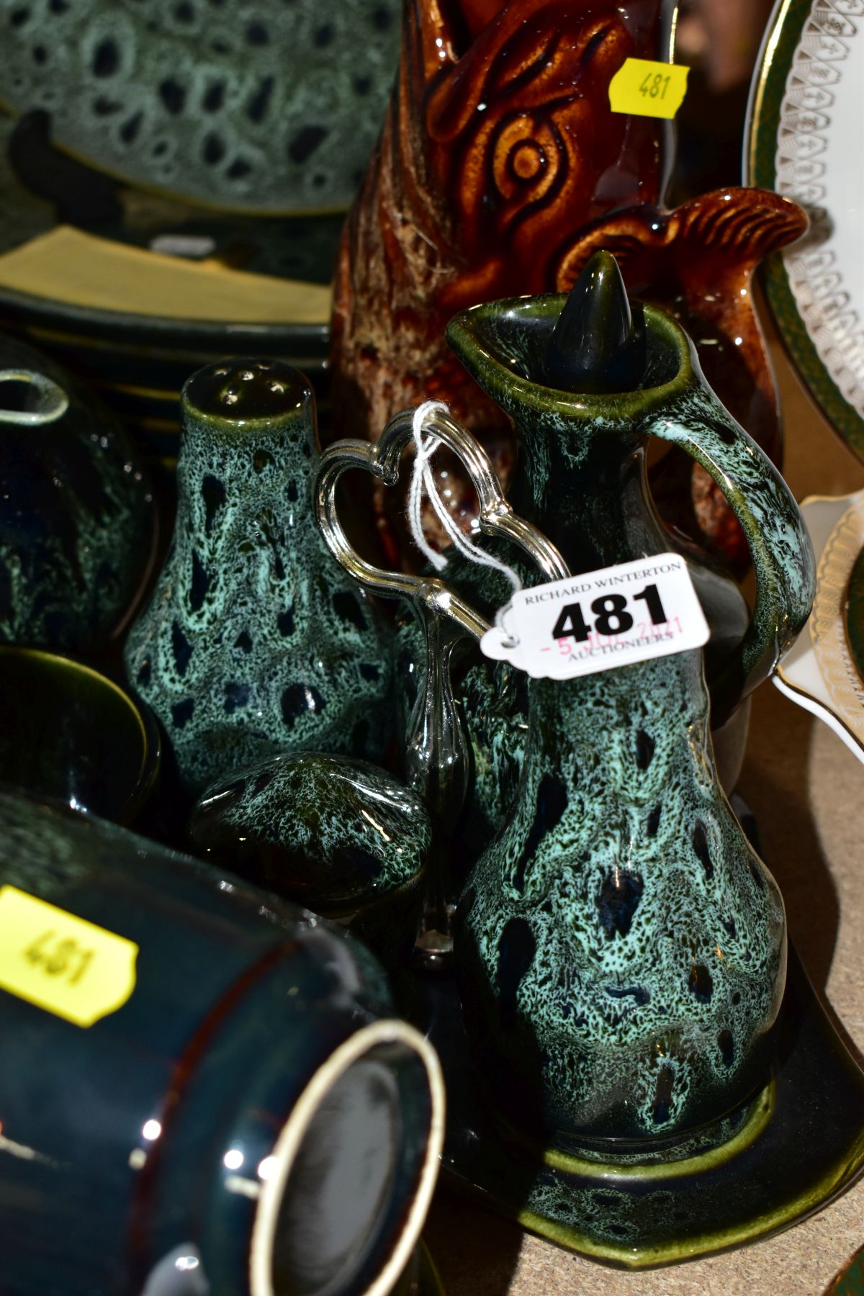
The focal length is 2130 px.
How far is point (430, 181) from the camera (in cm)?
51.3
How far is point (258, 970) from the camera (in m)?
0.346
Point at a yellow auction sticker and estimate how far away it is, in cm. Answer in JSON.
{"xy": [648, 88], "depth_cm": 49.8}
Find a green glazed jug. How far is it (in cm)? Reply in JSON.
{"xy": [623, 757], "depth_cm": 42.1}
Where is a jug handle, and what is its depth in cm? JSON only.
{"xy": [759, 531], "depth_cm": 42.2}
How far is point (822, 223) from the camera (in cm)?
59.4
